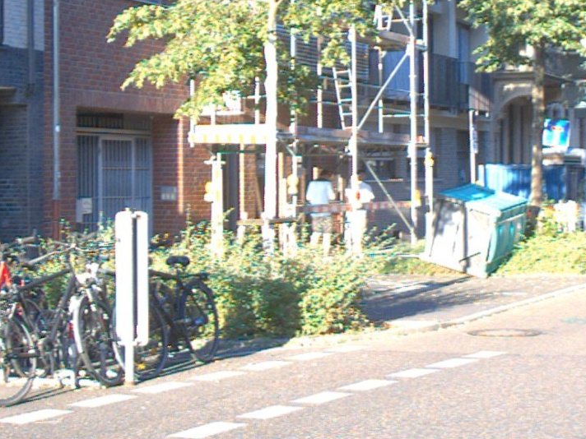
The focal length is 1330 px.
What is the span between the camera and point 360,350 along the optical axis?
12.6 m

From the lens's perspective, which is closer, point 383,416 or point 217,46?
point 383,416

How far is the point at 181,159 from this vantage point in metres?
23.6

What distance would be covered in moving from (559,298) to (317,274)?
5.53m

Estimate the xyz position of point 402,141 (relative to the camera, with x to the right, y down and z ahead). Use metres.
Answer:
(2.31, -1.55, 27.68)

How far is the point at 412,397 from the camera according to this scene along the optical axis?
9532 millimetres

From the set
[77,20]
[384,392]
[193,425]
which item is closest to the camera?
[193,425]

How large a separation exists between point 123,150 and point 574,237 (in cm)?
848

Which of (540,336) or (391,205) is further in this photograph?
(391,205)

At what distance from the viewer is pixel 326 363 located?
11.7 metres

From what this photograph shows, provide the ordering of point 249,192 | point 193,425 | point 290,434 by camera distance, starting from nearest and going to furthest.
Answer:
point 290,434 → point 193,425 → point 249,192

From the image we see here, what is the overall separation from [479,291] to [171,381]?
9.15m

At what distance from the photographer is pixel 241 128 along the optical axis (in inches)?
892

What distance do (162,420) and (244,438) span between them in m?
0.99

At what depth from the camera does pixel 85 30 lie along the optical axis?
20.9m

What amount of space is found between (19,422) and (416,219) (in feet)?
64.3

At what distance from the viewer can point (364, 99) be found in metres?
28.2

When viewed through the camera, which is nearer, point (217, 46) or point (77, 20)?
point (217, 46)

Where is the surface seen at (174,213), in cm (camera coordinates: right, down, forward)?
(-211, -11, 2371)

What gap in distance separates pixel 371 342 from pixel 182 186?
1076 centimetres

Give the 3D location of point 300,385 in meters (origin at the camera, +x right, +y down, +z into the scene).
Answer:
(0.06, 1.22, 10.31)

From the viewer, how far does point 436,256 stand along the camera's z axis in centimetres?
2248

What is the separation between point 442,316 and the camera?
15705mm
